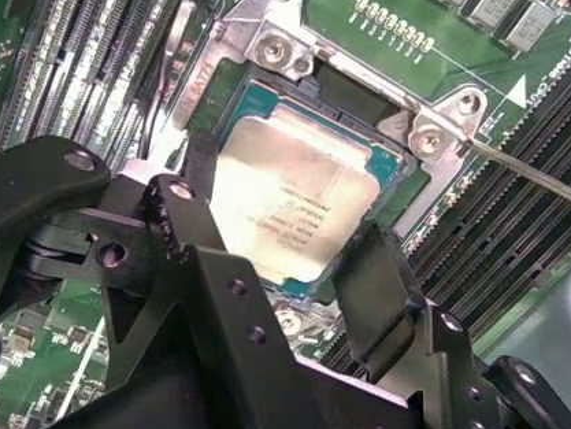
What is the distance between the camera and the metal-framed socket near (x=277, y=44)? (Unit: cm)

about 13.0 centimeters

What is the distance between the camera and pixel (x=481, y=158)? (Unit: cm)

about 15.4 centimeters

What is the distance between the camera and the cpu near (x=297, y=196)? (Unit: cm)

about 14.8 centimeters

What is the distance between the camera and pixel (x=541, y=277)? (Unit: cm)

about 17.2 centimeters

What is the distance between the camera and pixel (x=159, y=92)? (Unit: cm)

about 13.9 centimeters

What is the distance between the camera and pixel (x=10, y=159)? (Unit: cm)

about 9.1 centimeters

